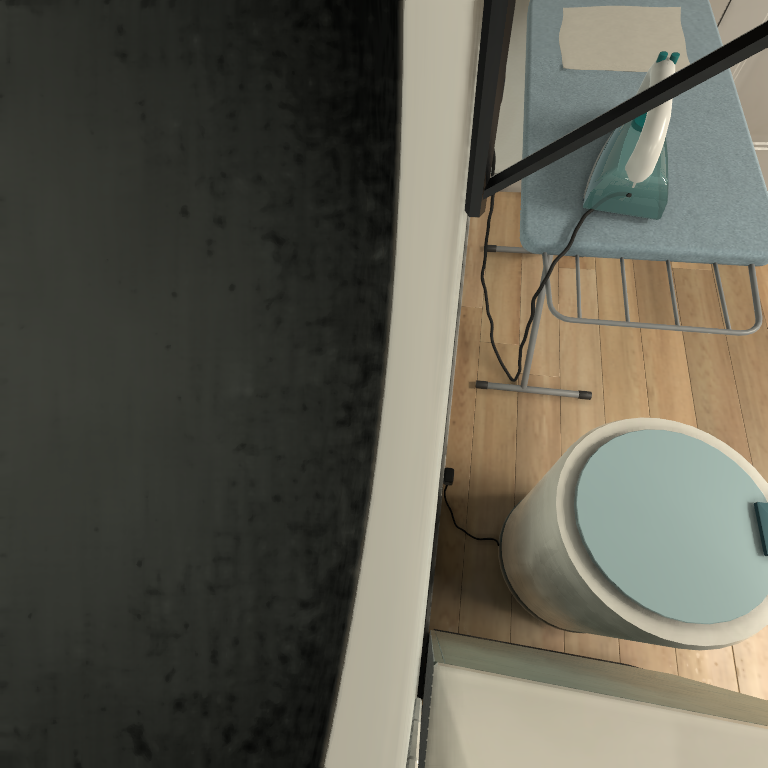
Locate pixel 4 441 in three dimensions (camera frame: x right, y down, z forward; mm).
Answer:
(-108, 16, 126)

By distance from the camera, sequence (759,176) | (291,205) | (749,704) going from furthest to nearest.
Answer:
(759,176), (749,704), (291,205)

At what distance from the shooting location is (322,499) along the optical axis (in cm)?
47.8

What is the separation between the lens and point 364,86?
475 millimetres

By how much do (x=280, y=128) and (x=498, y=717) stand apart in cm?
54.1

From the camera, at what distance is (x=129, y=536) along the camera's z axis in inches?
7.16

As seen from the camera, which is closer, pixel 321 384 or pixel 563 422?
pixel 321 384

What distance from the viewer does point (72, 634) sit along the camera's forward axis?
0.517ft

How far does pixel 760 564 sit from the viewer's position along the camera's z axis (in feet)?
2.193

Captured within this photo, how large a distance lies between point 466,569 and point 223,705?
3.682 ft

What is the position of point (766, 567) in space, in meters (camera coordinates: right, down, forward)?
(0.573, 0.275, 0.666)

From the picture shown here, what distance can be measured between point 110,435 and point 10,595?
5.6cm

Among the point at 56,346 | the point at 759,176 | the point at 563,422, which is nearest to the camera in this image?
the point at 56,346

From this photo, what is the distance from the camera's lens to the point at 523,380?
1.500m

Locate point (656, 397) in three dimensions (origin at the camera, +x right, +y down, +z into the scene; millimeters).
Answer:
(910, 45, 1484)

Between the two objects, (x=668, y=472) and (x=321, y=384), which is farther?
(x=668, y=472)

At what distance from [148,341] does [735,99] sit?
42.62 inches

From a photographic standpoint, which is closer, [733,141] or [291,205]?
[291,205]

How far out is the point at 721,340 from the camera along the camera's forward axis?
5.107 feet

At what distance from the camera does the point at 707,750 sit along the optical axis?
16.13 inches

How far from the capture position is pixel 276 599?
0.366m

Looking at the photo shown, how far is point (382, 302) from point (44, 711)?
63.6 centimetres
